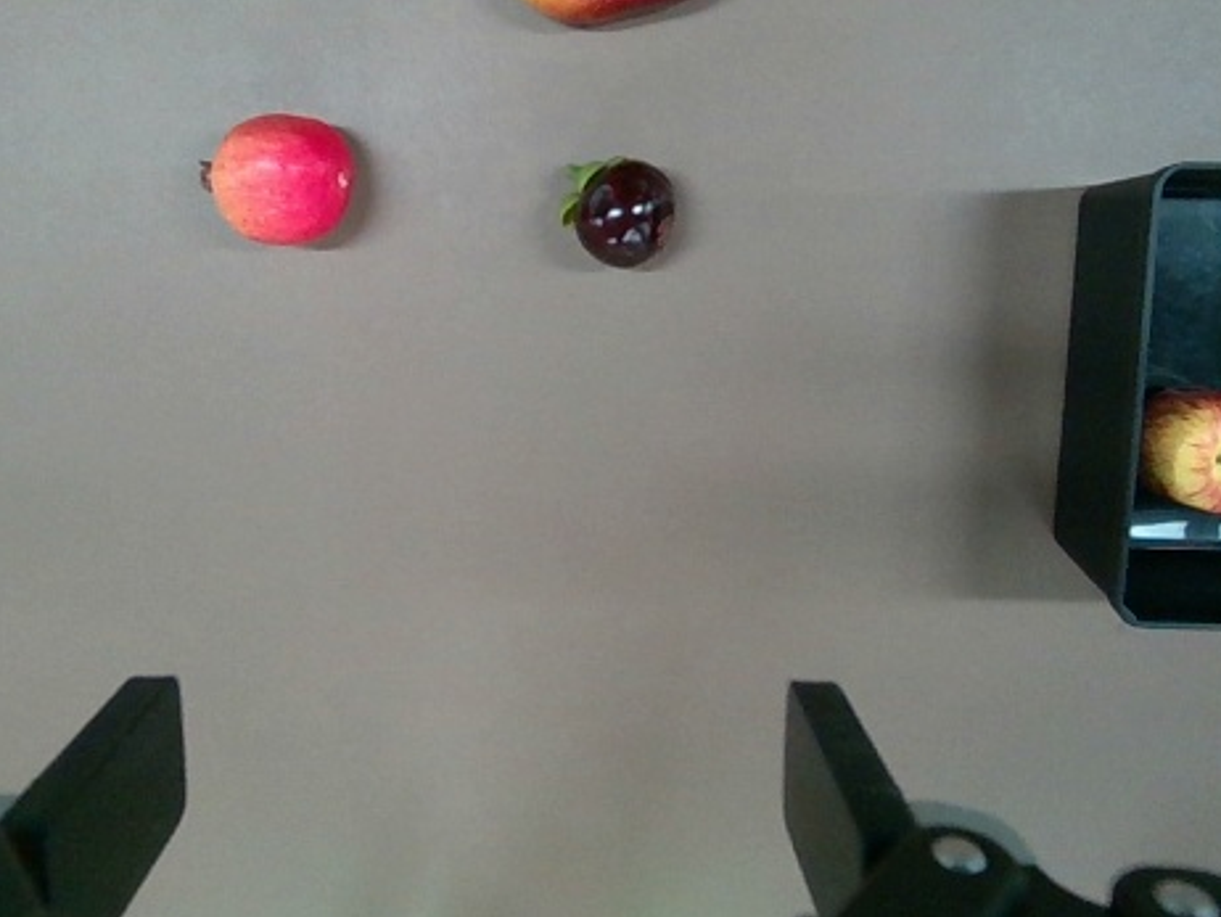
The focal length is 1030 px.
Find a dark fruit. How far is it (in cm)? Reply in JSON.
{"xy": [619, 210], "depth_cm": 57.0}
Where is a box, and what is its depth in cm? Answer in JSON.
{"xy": [1211, 281], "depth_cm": 60.5}
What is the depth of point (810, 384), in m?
0.628
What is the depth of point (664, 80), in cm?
60.7
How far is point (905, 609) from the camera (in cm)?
64.4
